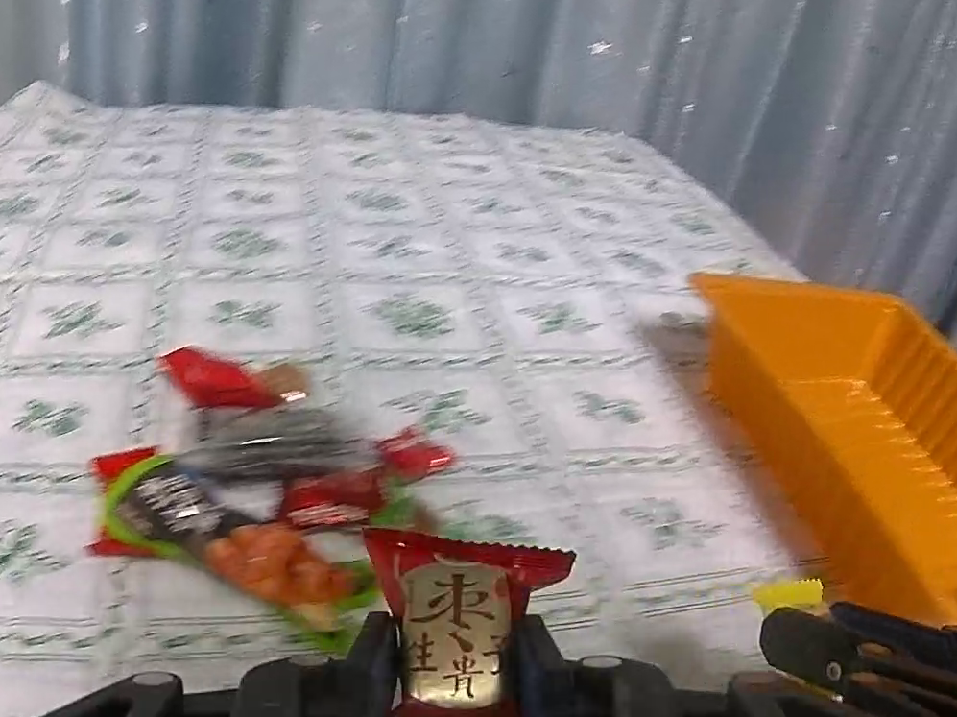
Q1. What gripper opening do I need for the beige label at (457, 604)? (Unit: m)
A1. 0.020 metres

Q2. Let me know the depth of the orange plastic tray at (937, 504). (Unit: m)
A2. 0.395 metres

Q3. Depth reading at the beige label at (457, 604)? (Unit: m)
A3. 0.145 metres

